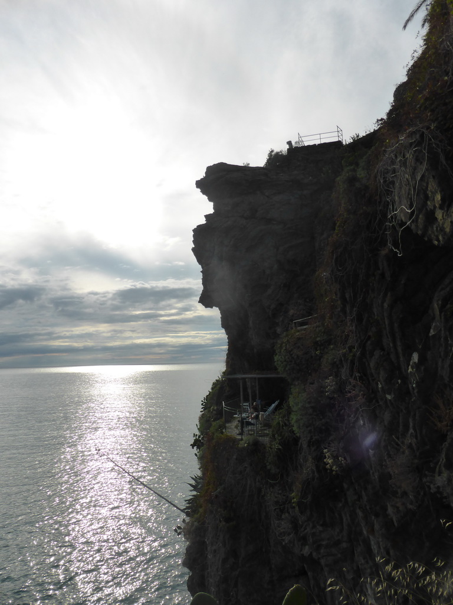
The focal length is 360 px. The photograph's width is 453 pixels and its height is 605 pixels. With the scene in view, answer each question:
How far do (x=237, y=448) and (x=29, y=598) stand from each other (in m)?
17.4

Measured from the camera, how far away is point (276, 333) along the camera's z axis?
23.0 metres

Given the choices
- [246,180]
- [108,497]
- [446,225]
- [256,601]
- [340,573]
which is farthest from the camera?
[108,497]

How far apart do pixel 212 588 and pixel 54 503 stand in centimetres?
2437

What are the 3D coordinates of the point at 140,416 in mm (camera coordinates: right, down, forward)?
(-18672, 24535, 78562)

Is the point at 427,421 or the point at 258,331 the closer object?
the point at 427,421

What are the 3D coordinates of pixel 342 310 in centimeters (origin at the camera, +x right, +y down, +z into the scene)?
(383, 26, 1202)

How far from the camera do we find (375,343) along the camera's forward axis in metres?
10.2

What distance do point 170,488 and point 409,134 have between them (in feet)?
122

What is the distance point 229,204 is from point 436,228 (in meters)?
17.8

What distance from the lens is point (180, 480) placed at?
38.5 m

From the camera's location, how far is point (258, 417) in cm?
1883

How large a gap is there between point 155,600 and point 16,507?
1796cm

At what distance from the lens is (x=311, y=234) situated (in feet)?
74.4

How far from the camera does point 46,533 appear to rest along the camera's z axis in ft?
93.8

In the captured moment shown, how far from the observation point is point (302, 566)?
13.8m

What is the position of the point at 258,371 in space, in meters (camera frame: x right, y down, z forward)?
(2.16, 4.71, 24.94)

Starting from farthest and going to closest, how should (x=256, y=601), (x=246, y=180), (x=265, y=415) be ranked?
(x=246, y=180), (x=265, y=415), (x=256, y=601)

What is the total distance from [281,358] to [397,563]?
909 cm

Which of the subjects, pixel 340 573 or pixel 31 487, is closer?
pixel 340 573

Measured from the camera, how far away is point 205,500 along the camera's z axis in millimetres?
17719

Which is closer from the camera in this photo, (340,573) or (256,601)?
(340,573)

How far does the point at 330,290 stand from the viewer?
13.9 metres
